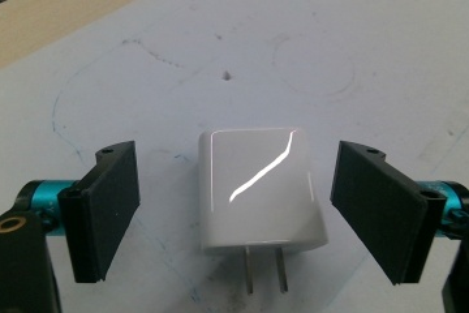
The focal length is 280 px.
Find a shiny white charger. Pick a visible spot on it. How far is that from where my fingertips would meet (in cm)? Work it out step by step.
Where the fingertips would meet: pixel (235, 175), depth ≈ 11.4 cm
Shiny white charger: pixel (261, 189), depth ≈ 11.0 cm
Ahead = object depth - fingertip depth = 11.0 - 11.4 = -0.4 cm
Right of the fingertips ≈ 1.0 cm
Down from the fingertips ≈ 0.5 cm
Total distance = sqrt(ahead^2 + right^2 + down^2) = sqrt((-0.4)^2 + 1.0^2 + 0.5^2) = 1.2 cm
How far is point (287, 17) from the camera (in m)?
0.19
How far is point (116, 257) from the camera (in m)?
0.12
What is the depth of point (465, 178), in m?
0.14
